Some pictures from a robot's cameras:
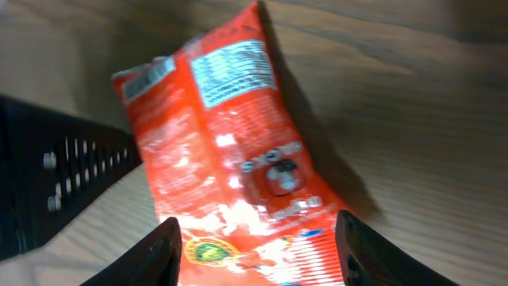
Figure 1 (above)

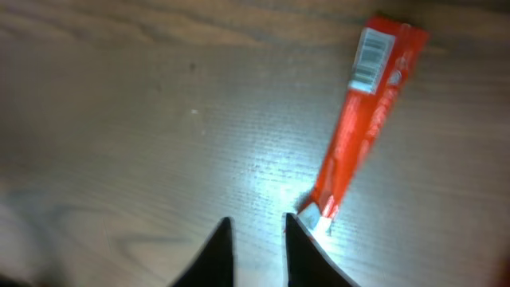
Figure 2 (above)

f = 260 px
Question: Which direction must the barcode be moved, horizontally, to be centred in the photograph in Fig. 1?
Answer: right

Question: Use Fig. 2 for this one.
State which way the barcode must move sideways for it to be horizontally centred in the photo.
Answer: left

